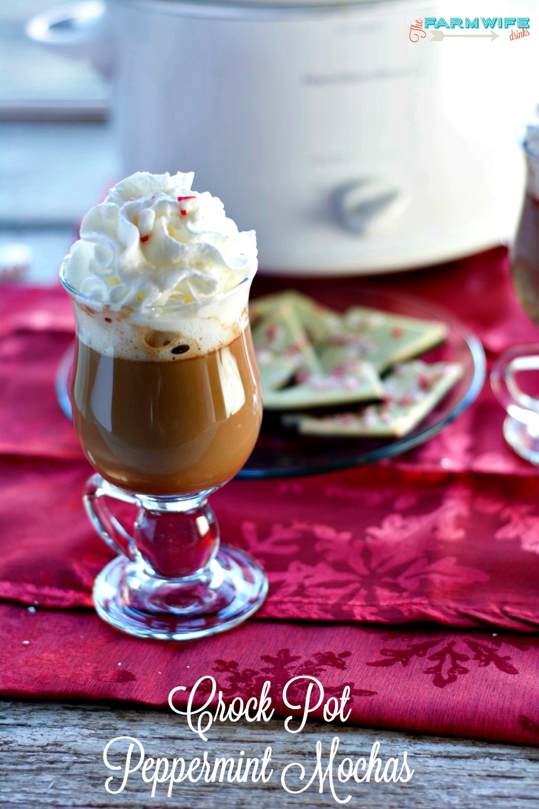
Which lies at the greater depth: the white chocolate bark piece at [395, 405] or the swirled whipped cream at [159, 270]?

That would be the white chocolate bark piece.

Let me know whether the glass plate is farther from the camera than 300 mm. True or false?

True

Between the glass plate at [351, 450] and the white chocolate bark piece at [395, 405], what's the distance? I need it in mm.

They're about 46 mm apart.

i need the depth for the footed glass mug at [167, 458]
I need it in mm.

561 mm from the camera.

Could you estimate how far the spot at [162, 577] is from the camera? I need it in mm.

The spot at [162, 577] sits about 611 mm away.

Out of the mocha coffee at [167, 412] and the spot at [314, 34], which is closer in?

It looks like the mocha coffee at [167, 412] is nearer.

